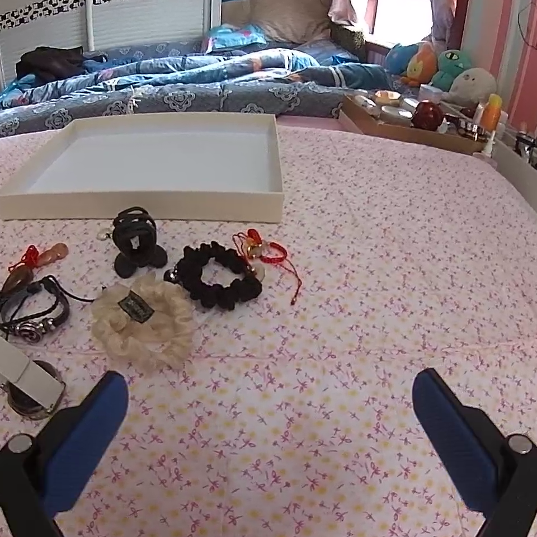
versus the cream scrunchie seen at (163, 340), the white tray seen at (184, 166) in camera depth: farther
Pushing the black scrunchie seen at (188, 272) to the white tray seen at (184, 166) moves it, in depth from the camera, farther
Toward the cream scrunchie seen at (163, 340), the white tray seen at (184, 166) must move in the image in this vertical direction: down.
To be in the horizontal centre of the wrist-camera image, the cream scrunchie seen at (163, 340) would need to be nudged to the right.
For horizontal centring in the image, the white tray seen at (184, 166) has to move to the right.
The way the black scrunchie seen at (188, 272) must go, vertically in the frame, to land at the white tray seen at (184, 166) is up.
